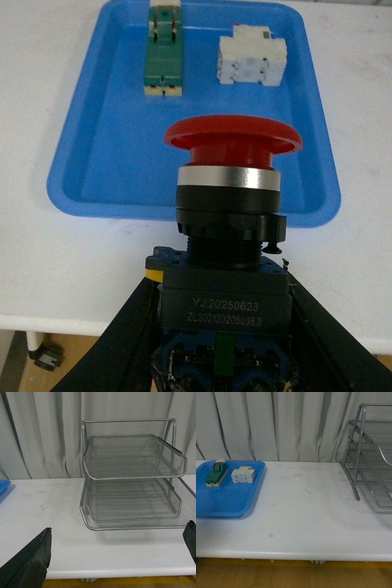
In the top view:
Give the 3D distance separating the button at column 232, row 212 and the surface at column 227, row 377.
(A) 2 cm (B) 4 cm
B

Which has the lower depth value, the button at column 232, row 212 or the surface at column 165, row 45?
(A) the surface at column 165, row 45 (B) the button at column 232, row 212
B

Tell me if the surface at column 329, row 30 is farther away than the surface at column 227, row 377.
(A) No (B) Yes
B

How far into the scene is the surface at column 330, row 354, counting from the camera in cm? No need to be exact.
7 cm

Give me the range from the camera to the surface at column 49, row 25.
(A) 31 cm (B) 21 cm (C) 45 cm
C

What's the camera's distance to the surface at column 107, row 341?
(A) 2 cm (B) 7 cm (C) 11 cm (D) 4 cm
B

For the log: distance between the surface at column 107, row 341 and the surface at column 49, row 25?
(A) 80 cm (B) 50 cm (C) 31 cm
B

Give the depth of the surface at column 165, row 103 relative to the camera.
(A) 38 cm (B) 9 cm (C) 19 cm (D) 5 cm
A

